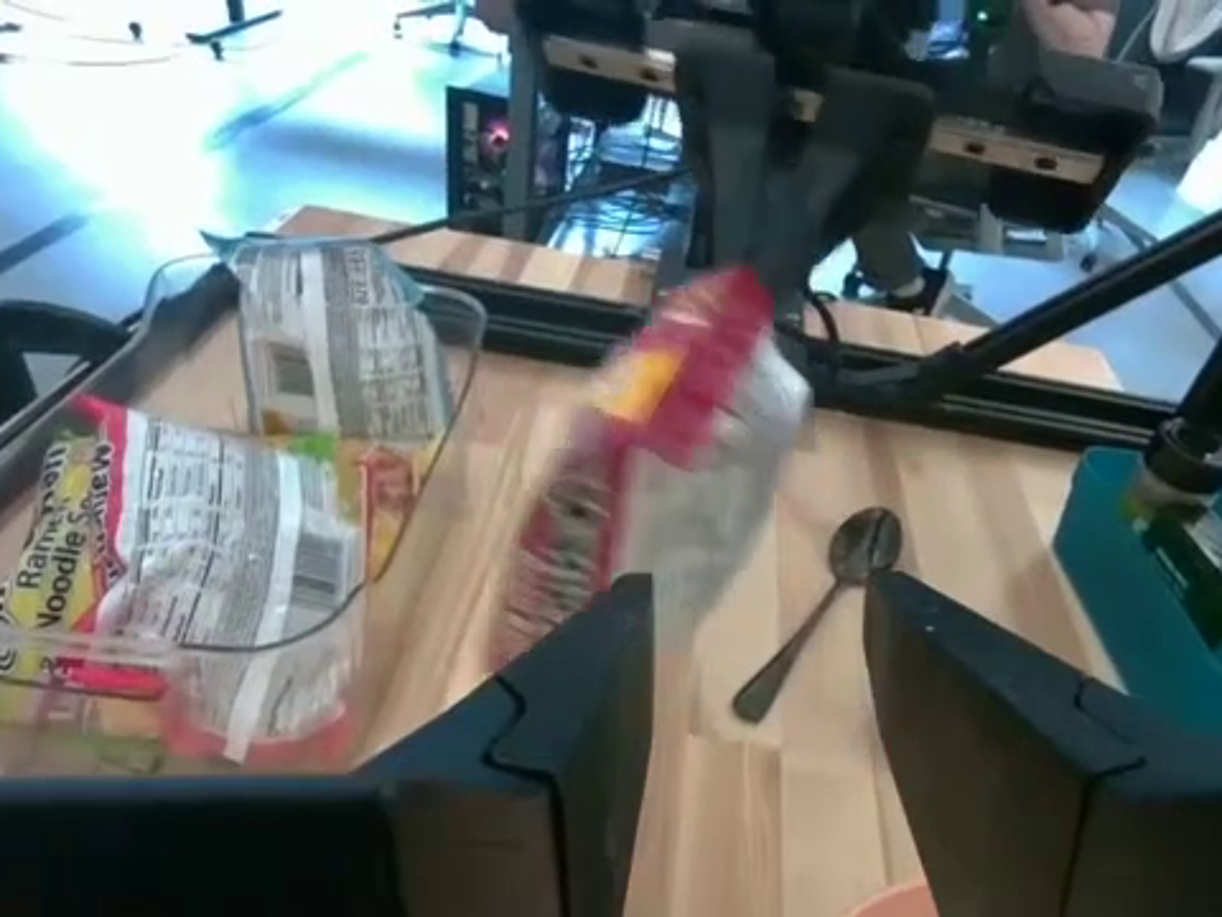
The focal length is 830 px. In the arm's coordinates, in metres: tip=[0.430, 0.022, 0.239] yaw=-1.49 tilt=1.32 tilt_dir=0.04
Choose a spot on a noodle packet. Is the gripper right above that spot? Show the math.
Noodle packet: pixel (133, 551)
Going straight down, the gripper lands: below the picture
Gap right in the picture ≈ -0.186 m
Gap up in the picture ≈ 0.134 m
Picture right, in the arm's axes = (cos(yaw), sin(yaw)) = (cos(-1.49), sin(-1.49)) = (0.081, -0.997)
Picture up, in the arm's axes = (-sin(yaw), cos(yaw)) = (0.997, 0.081)
Move = gap right × picture right + gap up × picture up = -0.186 × (0.081, -0.997) + 0.134 × (0.997, 0.081) = (0.119, 0.196) m
New position = tip + move = (0.430, 0.022) + (0.119, 0.196) = (0.549, 0.218) m
Length of the move = √(0.119² + 0.196²) = 0.229 m
Lined up (within 0.02 m)? 0.229 ≥ 0.02, so no
